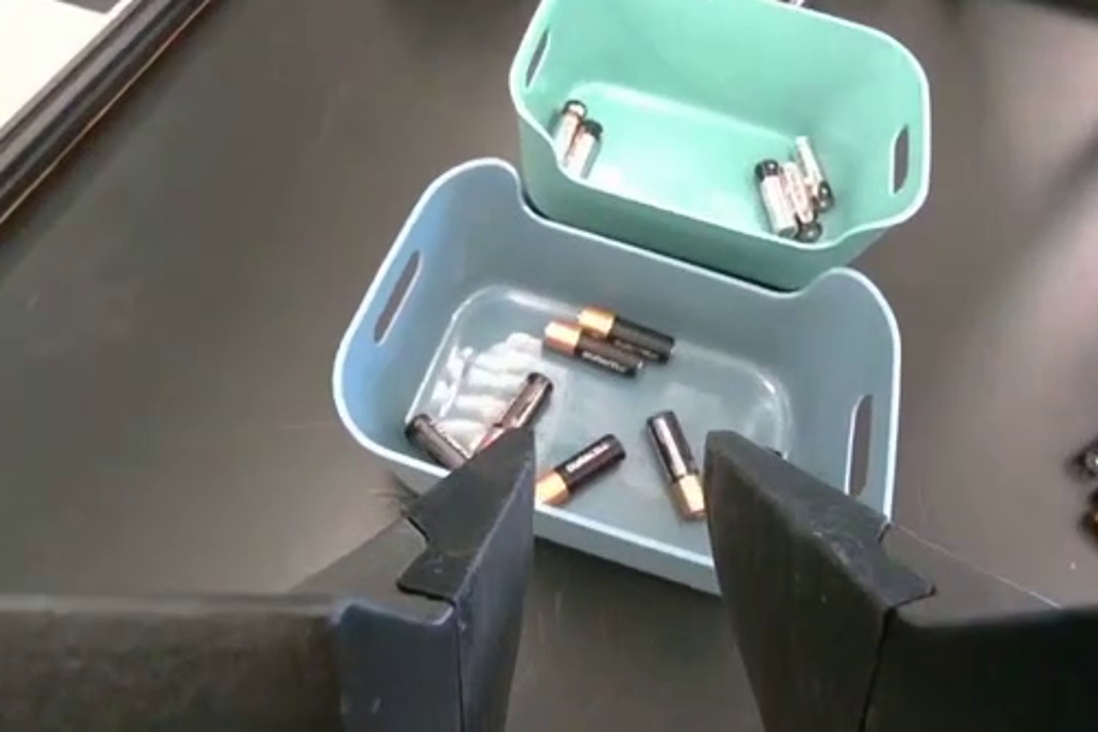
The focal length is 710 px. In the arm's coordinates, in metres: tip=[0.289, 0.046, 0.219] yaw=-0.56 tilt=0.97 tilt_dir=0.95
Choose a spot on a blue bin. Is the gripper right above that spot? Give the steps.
Blue bin: at (776, 369)
Going straight down, the gripper lands at: (541, 698)
Error right in the picture ≈ 0.111 m
Error up in the picture ≈ 0.143 m
Picture right, in the arm's axes = (cos(yaw), sin(yaw)) = (cos(-0.56), sin(-0.56)) = (0.847, -0.531)
Picture up, in the arm's axes = (-sin(yaw), cos(yaw)) = (0.531, 0.847)
Move = error right * picture right + error up * picture up = 0.111 * (0.847, -0.531) + 0.143 * (0.531, 0.847) = (0.170, 0.062) m
Goal = tip + move = (0.289, 0.046) + (0.170, 0.062) = (0.459, 0.108) m
Length of the move = sqrt(0.170^2 + 0.062^2) = 0.181 m
Lined up (within 0.02 m)? 0.181 >= 0.02, so no
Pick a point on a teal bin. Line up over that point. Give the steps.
Teal bin: at (713, 73)
Going straight down, the gripper lands at: (541, 698)
Error right in the picture ≈ 0.095 m
Error up in the picture ≈ 0.330 m
Picture right, in the arm's axes = (cos(yaw), sin(yaw)) = (cos(-0.56), sin(-0.56)) = (0.847, -0.531)
Picture up, in the arm's axes = (-sin(yaw), cos(yaw)) = (0.531, 0.847)
Move = error right * picture right + error up * picture up = 0.095 * (0.847, -0.531) + 0.330 * (0.531, 0.847) = (0.256, 0.229) m
Goal = tip + move = (0.289, 0.046) + (0.256, 0.229) = (0.545, 0.275) m
Length of the move = sqrt(0.256^2 + 0.229^2) = 0.343 m
Lined up before the move (within 0.02 m)? 0.343 >= 0.02, so no
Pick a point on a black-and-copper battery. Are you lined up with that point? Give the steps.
Black-and-copper battery: at (665, 428)
Going straight down, the gripper lands at: (541, 698)
Error right in the picture ≈ 0.053 m
Error up in the picture ≈ 0.109 m
Picture right, in the arm's axes = (cos(yaw), sin(yaw)) = (cos(-0.56), sin(-0.56)) = (0.847, -0.531)
Picture up, in the arm's axes = (-sin(yaw), cos(yaw)) = (0.531, 0.847)
Move = error right * picture right + error up * picture up = 0.053 * (0.847, -0.531) + 0.109 * (0.531, 0.847) = (0.103, 0.064) m
Goal = tip + move = (0.289, 0.046) + (0.103, 0.064) = (0.392, 0.110) m
Length of the move = sqrt(0.103^2 + 0.064^2) = 0.121 m
Lined up (within 0.02 m)? 0.121 >= 0.02, so no
